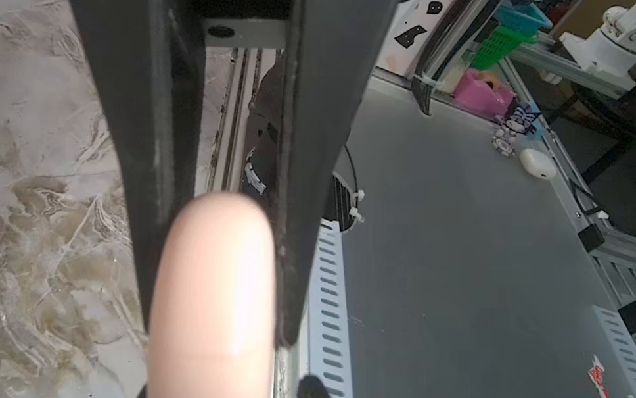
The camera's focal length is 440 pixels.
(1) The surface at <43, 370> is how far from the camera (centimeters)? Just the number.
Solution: 29.1
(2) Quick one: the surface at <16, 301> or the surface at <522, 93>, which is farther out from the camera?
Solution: surface at <522, 93>
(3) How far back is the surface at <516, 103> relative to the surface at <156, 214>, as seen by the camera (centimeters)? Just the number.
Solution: 70.7
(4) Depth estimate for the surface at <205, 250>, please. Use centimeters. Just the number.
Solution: 7.4
